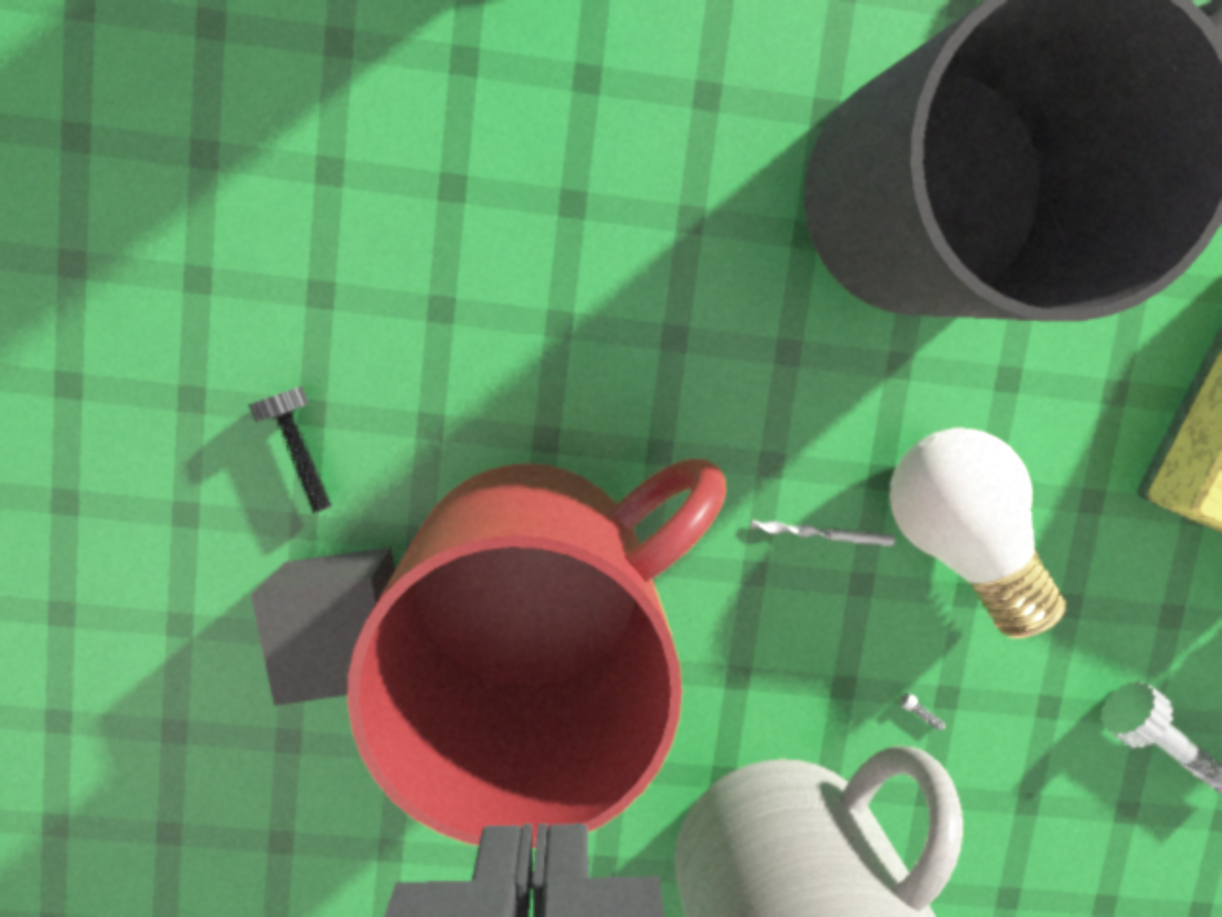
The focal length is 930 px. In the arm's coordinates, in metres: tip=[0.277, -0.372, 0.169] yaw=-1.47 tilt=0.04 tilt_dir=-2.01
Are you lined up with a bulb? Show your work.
Bulb: at (978, 524)
Spot straight below the gripper: (545, 558)
Offset right in the image ~ 0.145 m
Offset up in the image ~ 0.021 m
Image right, in the arm's axes = (cos(yaw), sin(yaw)) = (cos(-1.47), sin(-1.47)) = (0.101, -0.995)
Image up, in the arm's axes = (-sin(yaw), cos(yaw)) = (0.995, 0.101)
Move = offset right * image right + offset up * image up = 0.145 * (0.101, -0.995) + 0.021 * (0.995, 0.101) = (0.036, -0.142) m
Goal = tip + move = (0.277, -0.372) + (0.036, -0.142) = (0.313, -0.514) m
Length of the move = sqrt(0.036**2 + (-0.142)**2) = 0.146 m
Lined up (within 0.02 m)? 0.146 >= 0.02, so no
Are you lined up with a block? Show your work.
Block: at (317, 619)
Spot straight below the gripper: (545, 558)
Offset right in the image ~ -0.075 m
Offset up in the image ~ -0.009 m
Image right, in the arm's axes = (cos(yaw), sin(yaw)) = (cos(-1.47), sin(-1.47)) = (0.101, -0.995)
Image up, in the arm's axes = (-sin(yaw), cos(yaw)) = (0.995, 0.101)
Move = offset right * image right + offset up * image up = -0.075 * (0.101, -0.995) + (-0.009) * (0.995, 0.101) = (-0.017, 0.074) m
Goal = tip + move = (0.277, -0.372) + (-0.017, 0.074) = (0.260, -0.298) m
Length of the move = sqrt((-0.017)**2 + 0.074**2) = 0.076 m
Lined up (within 0.02 m)? 0.076 >= 0.02, so no
